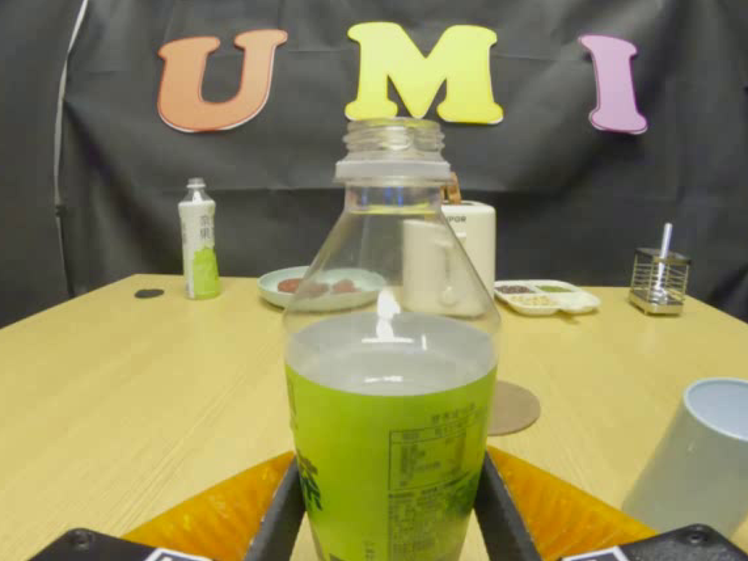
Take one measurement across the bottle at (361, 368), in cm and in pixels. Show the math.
Actual size ≈ 5.6 cm
Opposite edges: (286, 368), (495, 368)
Size in pixels = 495 - 286 = 209 px
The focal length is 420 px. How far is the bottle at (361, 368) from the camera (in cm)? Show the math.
Depth = focal length · actual size / size in pixels = 420 · 5.6 / 209 = 11.3 cm
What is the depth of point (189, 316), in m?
0.54
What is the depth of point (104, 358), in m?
0.37
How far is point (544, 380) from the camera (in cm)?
37.2
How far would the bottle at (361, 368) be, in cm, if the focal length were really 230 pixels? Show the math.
Depth = focal length · actual size / size in pixels = 230 · 5.6 / 209 = 6.2 cm
